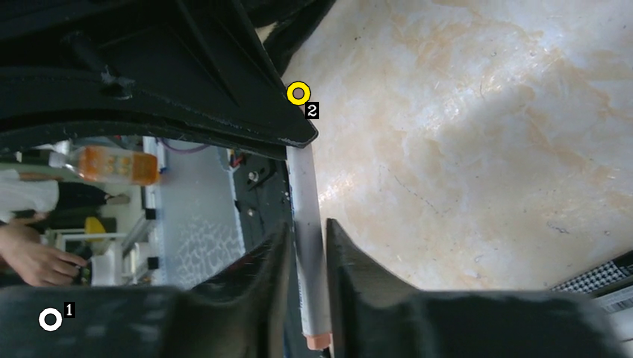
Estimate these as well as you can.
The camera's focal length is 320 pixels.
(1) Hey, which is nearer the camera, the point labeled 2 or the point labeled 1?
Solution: point labeled 1
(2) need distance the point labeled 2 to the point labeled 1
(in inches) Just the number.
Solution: 5.1
